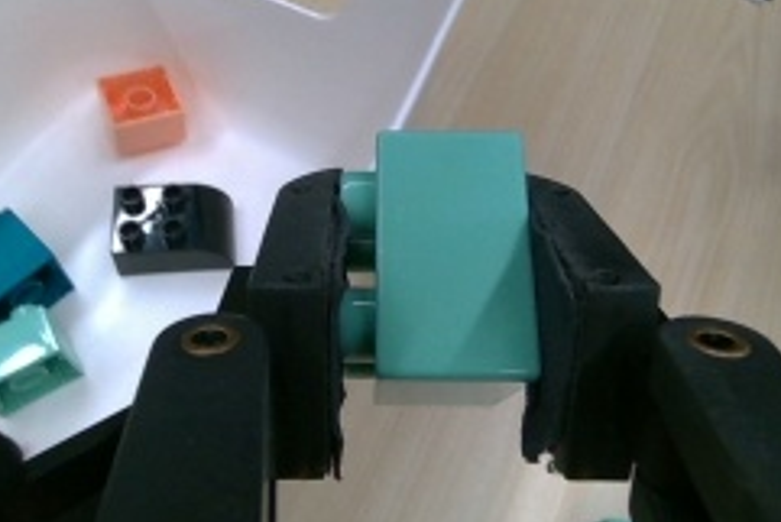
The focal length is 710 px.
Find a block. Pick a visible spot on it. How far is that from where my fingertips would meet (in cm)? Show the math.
Where the fingertips would meet: pixel (425, 244), depth: about 11.4 cm
Block: pixel (144, 105), depth: about 30.9 cm
Forward = object depth - fingertip depth = 30.9 - 11.4 = 19.5 cm
Right of the fingertips: about -10.7 cm
Down from the fingertips: about -4.8 cm
Distance = sqrt(forward^2 + right^2 + down^2) = sqrt(19.5^2 + (-10.7)^2 + (-4.8)^2) = 22.8 cm
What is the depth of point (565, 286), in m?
0.079
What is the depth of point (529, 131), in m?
0.364
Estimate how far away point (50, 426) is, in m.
0.255
